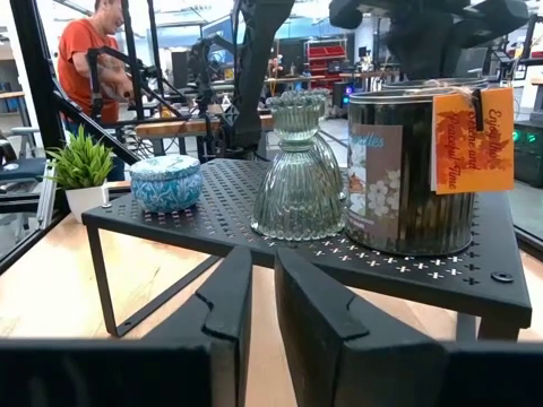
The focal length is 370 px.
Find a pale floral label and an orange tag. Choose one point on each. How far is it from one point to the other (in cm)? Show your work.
Pale floral label: at (375, 140), depth ≈ 20.1 cm
Orange tag: at (473, 154), depth ≈ 18.2 cm
Difference across the image ≈ 4.3 cm
Depth difference = 20.1 - 18.2 = 1.9 cm
Total distance = √(difference across the image² + depth difference²) = √(4.3² + 1.9²) = 4.7 cm
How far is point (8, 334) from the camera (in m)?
0.389
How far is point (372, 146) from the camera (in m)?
0.204
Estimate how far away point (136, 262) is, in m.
0.520
